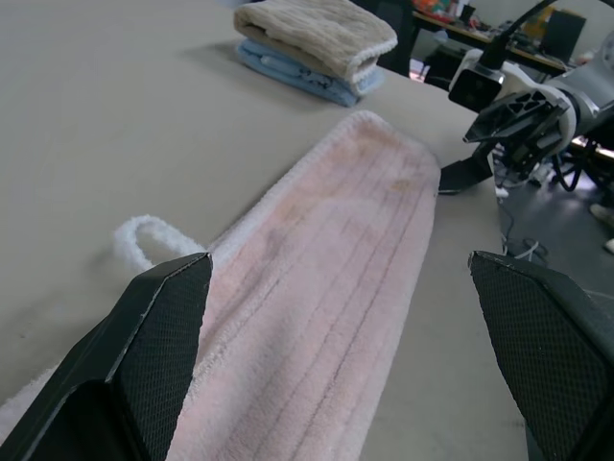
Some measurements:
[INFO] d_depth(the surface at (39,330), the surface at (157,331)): 8.3 cm.
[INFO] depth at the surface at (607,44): 35.7 cm.
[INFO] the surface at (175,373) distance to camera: 7.5 cm.
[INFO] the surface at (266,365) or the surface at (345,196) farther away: The surface at (345,196).
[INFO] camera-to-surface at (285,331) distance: 17.5 cm.
